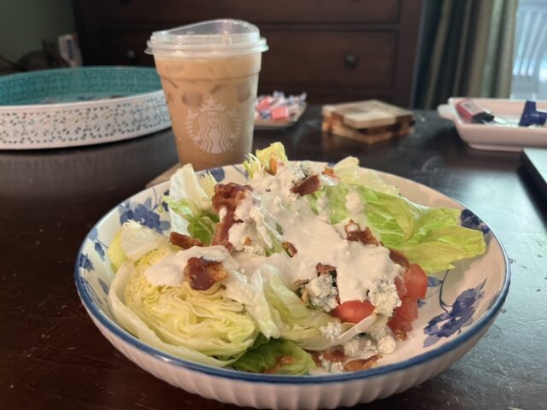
distance camera the cherry tomato at x=353, y=311 43.0 centimeters
distance camera the bowl rim at x=273, y=377 35.7 centimeters
distance camera the bacon bit at x=230, y=205 45.7 centimeters
